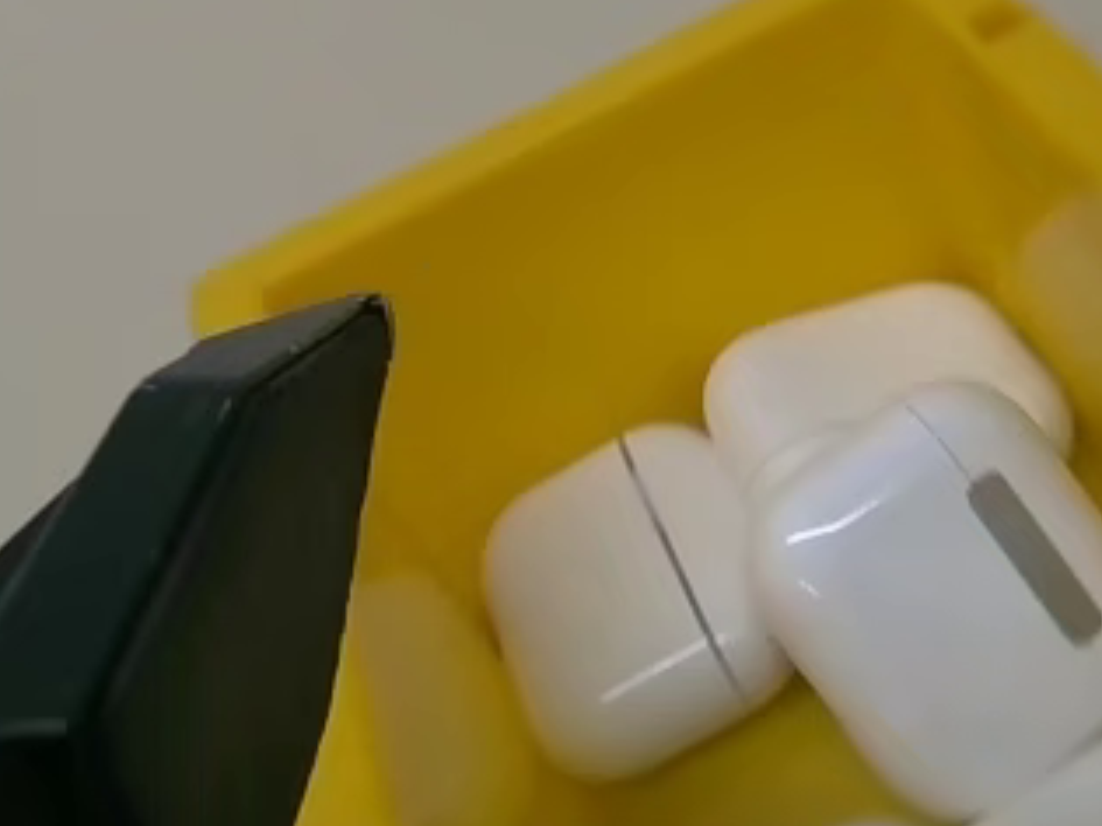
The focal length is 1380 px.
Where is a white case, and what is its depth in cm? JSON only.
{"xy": [946, 586], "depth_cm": 16.9}
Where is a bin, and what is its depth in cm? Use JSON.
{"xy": [876, 120], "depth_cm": 20.5}
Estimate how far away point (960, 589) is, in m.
0.169
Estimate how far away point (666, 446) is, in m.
0.208
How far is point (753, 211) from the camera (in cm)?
20.6
